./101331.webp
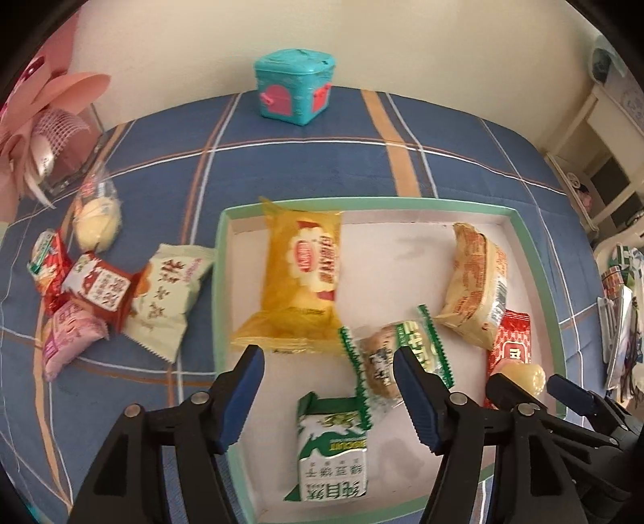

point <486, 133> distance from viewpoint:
31.3 centimeters
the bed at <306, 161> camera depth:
22.8 centimeters
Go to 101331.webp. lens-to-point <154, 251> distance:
18.3 centimeters
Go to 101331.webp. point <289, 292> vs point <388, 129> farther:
point <388, 129>
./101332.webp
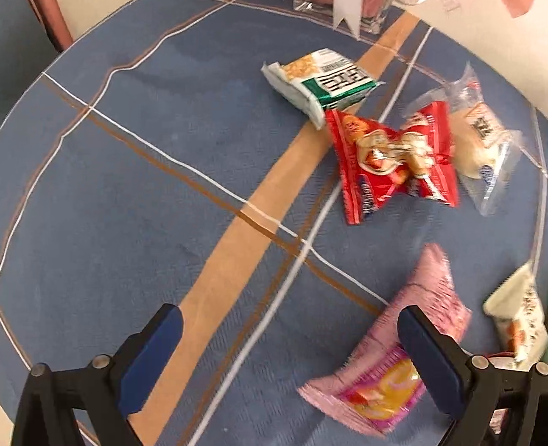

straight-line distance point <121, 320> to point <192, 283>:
5.5 centimeters
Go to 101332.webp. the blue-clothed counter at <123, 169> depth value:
16.4 centimeters
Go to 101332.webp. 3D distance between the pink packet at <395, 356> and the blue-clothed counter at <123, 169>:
20.3 centimeters
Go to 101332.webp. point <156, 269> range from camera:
14.3 centimeters
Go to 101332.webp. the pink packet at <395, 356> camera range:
9.8 centimeters
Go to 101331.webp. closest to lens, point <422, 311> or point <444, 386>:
point <444, 386>
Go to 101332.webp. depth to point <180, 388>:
12.3 centimeters
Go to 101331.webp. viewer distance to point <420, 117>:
29.3 centimeters
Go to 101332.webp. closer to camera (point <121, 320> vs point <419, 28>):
point <121, 320>
